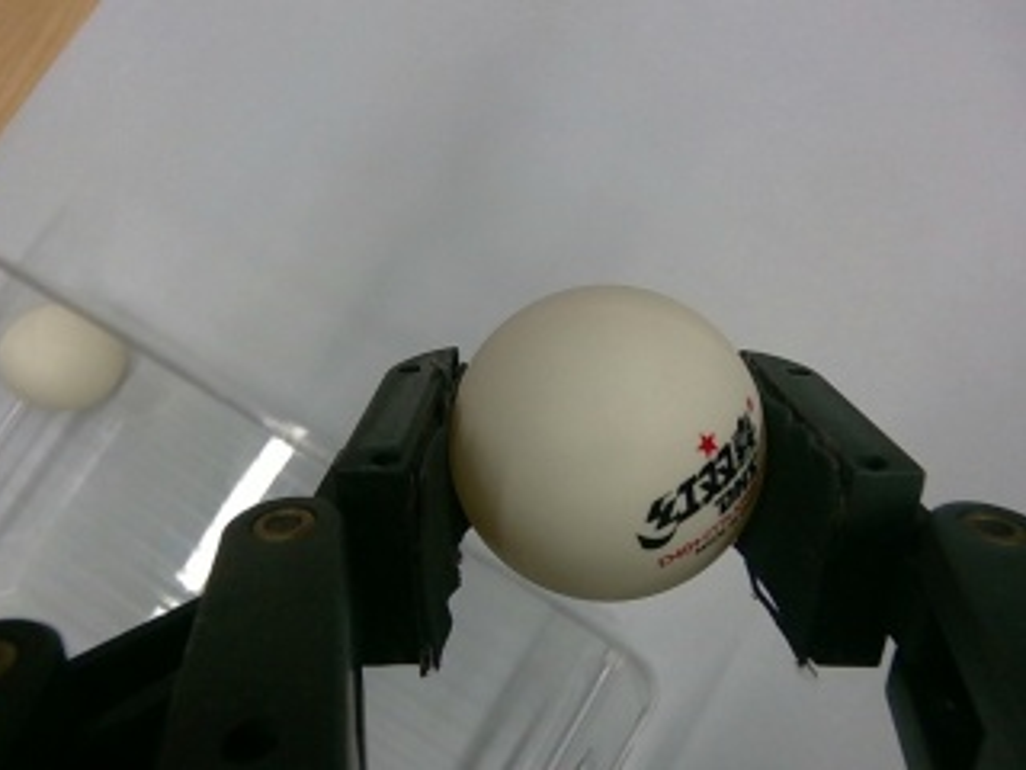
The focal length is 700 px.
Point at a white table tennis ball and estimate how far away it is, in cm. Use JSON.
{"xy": [607, 441], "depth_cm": 8.0}
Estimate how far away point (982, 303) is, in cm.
27.1
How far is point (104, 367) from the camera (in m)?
0.26
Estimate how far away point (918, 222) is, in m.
0.28
